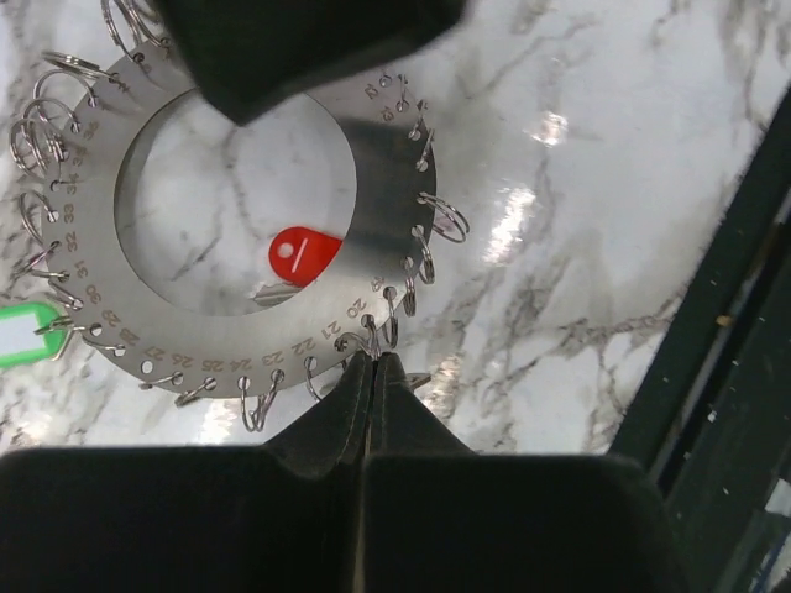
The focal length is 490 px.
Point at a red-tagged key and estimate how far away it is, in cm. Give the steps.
Position in the image: (300, 252)
Edge pixels: (273, 240), (325, 266)
Size in the image = √((325 − 273)² + (266 − 240)²) = 58 px
True size ≈ 2.3 cm
Depth = focal length × true size / size in the image = 490 × 2.3 / 58 = 19.4 cm
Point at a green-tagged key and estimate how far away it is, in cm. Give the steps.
Position in the image: (22, 320)
Edge pixels: (25, 302), (36, 360)
Size in the image = √((36 − 25)² + (360 − 302)²) = 59 px
True size ≈ 2.3 cm
Depth = focal length × true size / size in the image = 490 × 2.3 / 59 = 19.1 cm
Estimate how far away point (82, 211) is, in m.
0.180
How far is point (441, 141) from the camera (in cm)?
19.3
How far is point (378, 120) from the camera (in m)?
0.186
